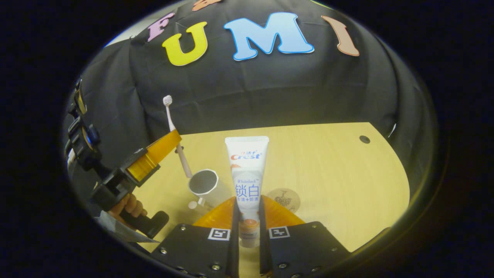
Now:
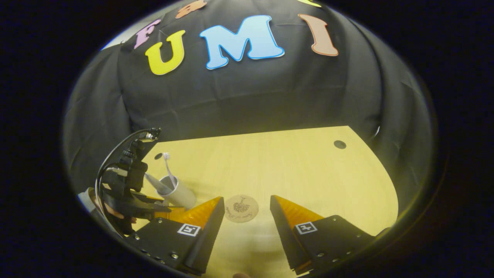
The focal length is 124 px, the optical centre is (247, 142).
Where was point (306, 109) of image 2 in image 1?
[333, 105]
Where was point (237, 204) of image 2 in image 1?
[278, 198]
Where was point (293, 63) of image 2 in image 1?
[322, 60]
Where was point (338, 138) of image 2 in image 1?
[363, 134]
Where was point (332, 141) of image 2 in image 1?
[358, 136]
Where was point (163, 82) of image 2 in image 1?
[183, 73]
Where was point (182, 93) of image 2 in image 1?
[206, 84]
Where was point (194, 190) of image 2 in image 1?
[228, 185]
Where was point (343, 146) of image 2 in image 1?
[367, 141]
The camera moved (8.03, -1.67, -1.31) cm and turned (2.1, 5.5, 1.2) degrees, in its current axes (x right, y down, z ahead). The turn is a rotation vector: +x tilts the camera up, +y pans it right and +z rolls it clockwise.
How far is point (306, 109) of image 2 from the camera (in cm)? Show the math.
In image 1: (333, 105)
Lens distortion: too large to triangulate
Depth by eye ≈ 53.0 cm
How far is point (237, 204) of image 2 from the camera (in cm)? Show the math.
In image 1: (278, 198)
Lens distortion: too large to triangulate
Depth by eye ≈ 28.9 cm
